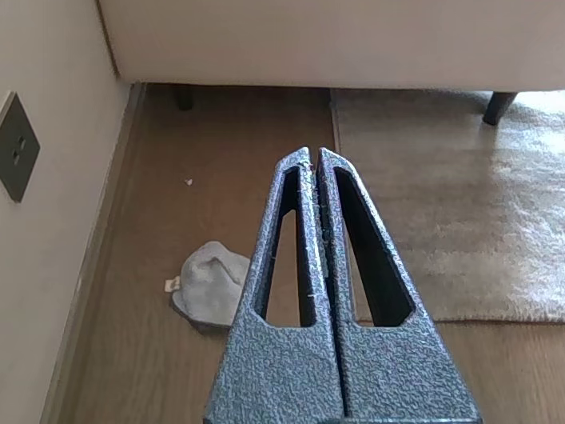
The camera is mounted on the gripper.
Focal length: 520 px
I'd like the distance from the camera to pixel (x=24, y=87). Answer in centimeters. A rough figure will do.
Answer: 56 centimeters.
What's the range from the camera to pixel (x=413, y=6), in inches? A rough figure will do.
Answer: 32 inches.
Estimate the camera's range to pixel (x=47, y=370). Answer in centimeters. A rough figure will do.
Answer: 66 centimeters.
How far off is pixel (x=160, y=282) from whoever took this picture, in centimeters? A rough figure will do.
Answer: 85 centimeters.
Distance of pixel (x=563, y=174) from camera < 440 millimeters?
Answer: No.
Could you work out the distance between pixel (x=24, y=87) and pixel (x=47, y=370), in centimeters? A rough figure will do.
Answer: 36 centimeters.
